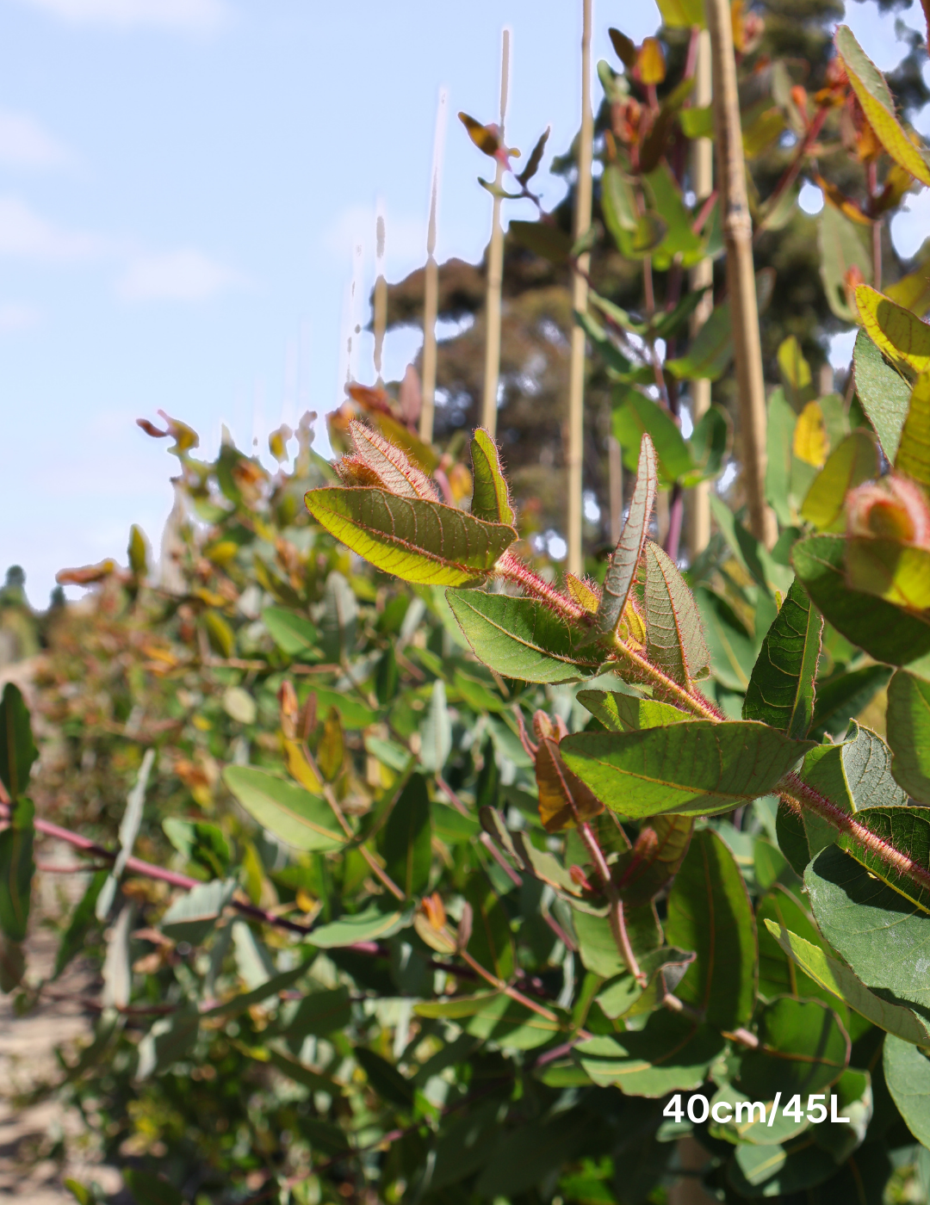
is the wooden stake at <698, 282> behind the hairy leaf at <682, 765> depth-wise
Return a boolean.
Answer: True
What depth does the camera see the red-tinged leaf at <412, 535> at in m?
Answer: 0.46
distance from camera to the surface at <915, 704> in m?
Answer: 0.44
Along the viewing direction, how far away is the surface at <719, 869> in m?
Answer: 0.72
How far from the camera would you say the surface at <927, 585> is in m?
Answer: 0.39
